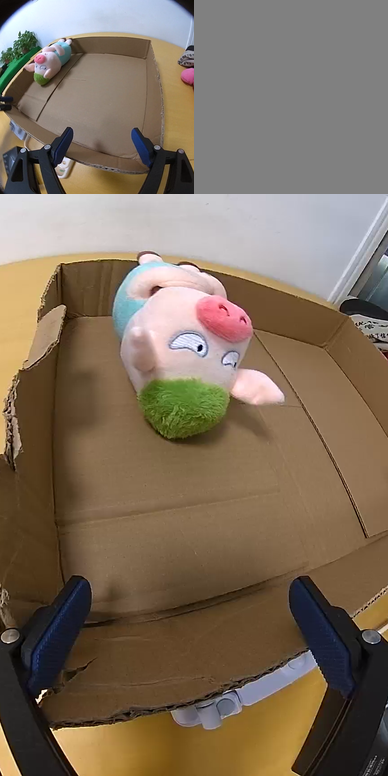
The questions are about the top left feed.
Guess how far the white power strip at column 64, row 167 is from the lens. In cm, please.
Roughly 13.6 centimeters.
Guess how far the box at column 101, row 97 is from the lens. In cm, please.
Roughly 22.3 centimeters.
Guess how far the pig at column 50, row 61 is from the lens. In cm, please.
Roughly 24.0 centimeters.
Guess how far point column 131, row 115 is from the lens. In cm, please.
Roughly 18.4 centimeters.
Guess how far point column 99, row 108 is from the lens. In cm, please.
Roughly 20.5 centimeters.
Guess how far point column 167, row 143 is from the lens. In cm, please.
Roughly 13.5 centimeters.
